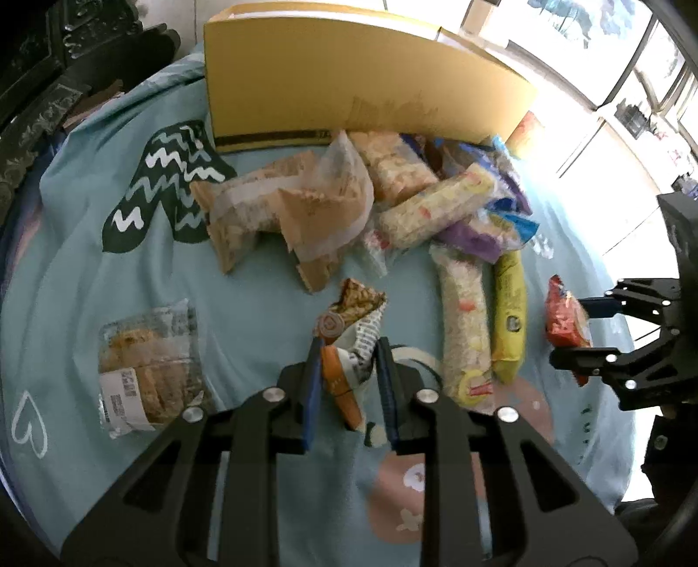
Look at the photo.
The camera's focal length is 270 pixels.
Where along the depth axis is point (180, 232), counting from the camera?
(A) 0.946 m (B) 0.287 m (C) 0.158 m (D) 0.521 m
(C)
Depth-wise, which is further back, point (278, 329) or point (547, 185)?
(A) point (547, 185) (B) point (278, 329)
(A)
Does point (405, 251) fall at a range of less than 0.09 m from the camera?
(A) Yes (B) No
(B)
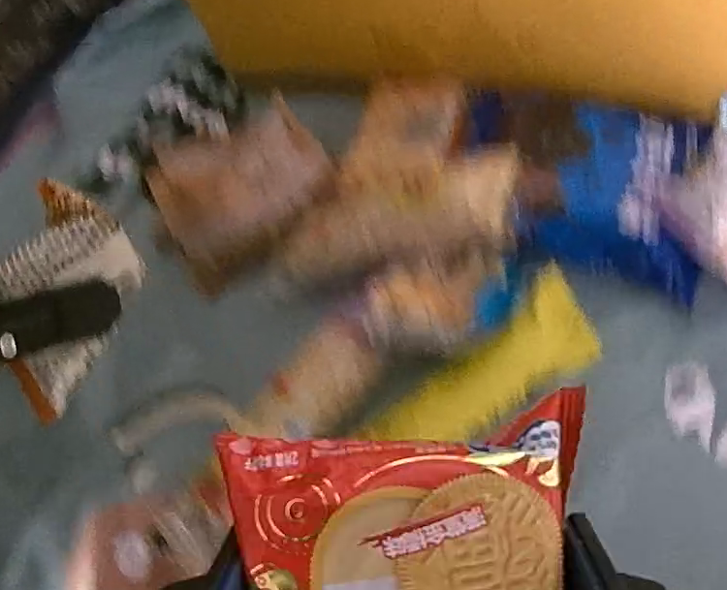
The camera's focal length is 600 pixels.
Where along the depth axis is point (575, 338), counting from the camera?
(A) 0.207 m (B) 0.508 m (C) 0.324 m (D) 0.795 m
(A)
Depth-wise, which is further back, point (628, 441) or point (170, 436)?
(A) point (628, 441) (B) point (170, 436)
(B)
Does point (666, 100) fall at a range of less than 0.38 m from the camera?
(A) Yes (B) No
(A)
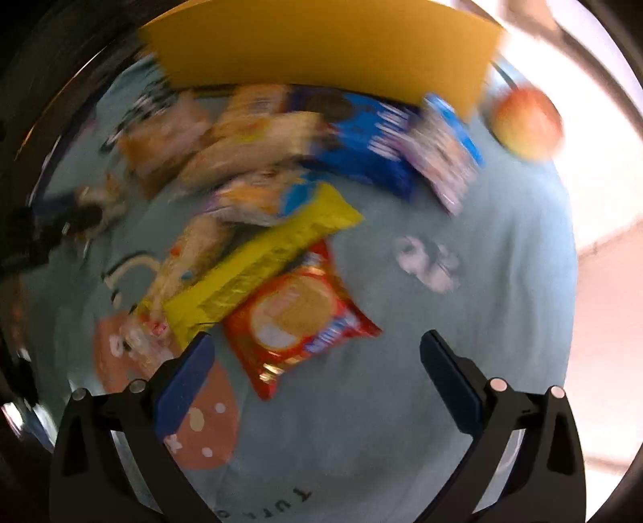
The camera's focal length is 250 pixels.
Where along the depth axis is point (385, 377), counting from the camera?
(A) 0.249 m (B) 0.128 m
(B)
Depth-wise, which is further back, point (228, 441) or point (454, 149)?
(A) point (228, 441) (B) point (454, 149)
(B)
Does point (234, 419) fall at a range of less than 0.2 m from the camera?
(A) Yes (B) No
(A)
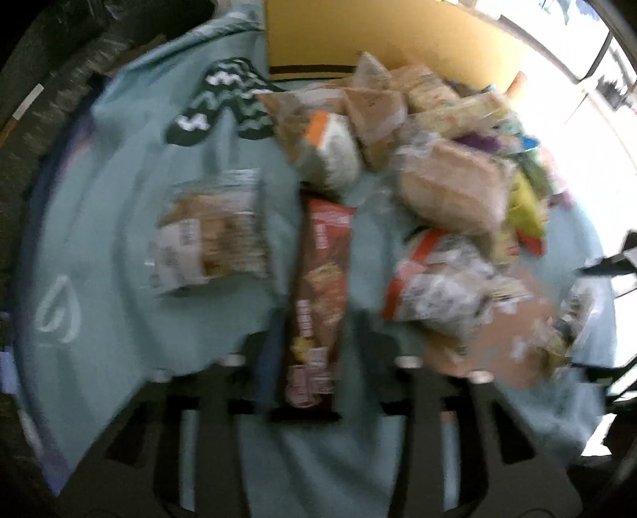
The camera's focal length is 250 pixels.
Where along the depth axis is point (161, 428), counting from the camera?
(A) 0.028 m (B) 0.043 m (C) 0.066 m (D) 0.100 m
(B)
Depth-wise, which is further back, point (270, 156) or point (230, 418)?
(A) point (270, 156) (B) point (230, 418)
(A)
Does point (230, 59) fall at a range of less than 0.07 m from the camera?
(A) No (B) Yes
(A)
